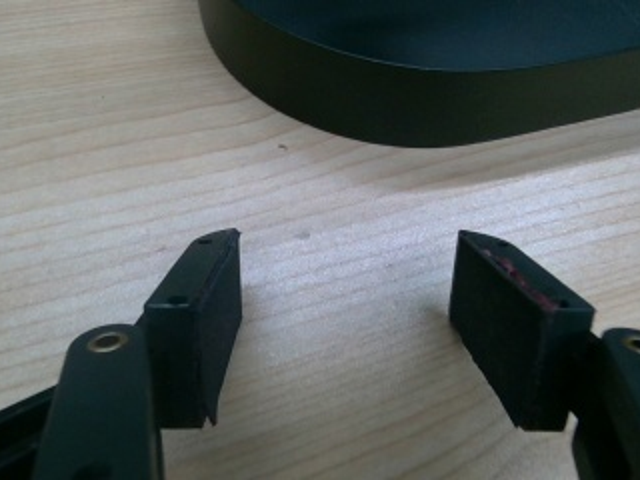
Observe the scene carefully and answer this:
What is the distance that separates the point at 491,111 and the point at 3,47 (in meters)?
0.162

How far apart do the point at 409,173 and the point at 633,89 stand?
0.238ft

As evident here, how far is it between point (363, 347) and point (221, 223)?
0.165ft

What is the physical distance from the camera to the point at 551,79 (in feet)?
0.380

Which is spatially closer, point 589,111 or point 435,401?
point 435,401

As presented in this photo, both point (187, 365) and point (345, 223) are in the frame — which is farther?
point (345, 223)

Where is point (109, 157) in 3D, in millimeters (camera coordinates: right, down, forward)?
(-63, -25, 127)

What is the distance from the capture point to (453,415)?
9.9 cm

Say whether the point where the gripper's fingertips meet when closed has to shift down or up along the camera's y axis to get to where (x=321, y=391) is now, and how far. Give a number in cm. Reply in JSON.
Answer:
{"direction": "down", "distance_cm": 2.7}

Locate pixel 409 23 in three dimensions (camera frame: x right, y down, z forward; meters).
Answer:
(0.032, -0.079, 0.158)

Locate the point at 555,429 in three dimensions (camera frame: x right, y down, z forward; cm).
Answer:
(3.9, 3.1, 7.3)

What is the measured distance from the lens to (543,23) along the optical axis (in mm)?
162

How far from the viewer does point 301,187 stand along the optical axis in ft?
0.413

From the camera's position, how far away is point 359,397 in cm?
10.0

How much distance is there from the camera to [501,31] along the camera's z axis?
0.159 metres

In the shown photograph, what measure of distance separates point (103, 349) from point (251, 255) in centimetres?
5.5

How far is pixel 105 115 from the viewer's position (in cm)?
13.4

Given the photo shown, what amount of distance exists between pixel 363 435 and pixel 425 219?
5.9 cm

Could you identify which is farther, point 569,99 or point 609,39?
point 609,39

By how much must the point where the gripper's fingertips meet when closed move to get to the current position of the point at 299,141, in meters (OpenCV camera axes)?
(-0.012, -0.038, 0.020)

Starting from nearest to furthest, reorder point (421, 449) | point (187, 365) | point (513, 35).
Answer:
point (187, 365)
point (421, 449)
point (513, 35)

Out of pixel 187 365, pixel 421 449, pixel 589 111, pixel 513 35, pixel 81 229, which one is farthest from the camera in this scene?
pixel 513 35

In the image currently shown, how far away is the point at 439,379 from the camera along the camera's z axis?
10.3 centimetres

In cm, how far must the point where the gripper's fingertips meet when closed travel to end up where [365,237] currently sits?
1.2

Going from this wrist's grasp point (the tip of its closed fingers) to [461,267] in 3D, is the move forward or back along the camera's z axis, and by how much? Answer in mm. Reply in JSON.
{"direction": "back", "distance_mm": 24}

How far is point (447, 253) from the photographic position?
118mm

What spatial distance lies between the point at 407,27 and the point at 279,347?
0.123m
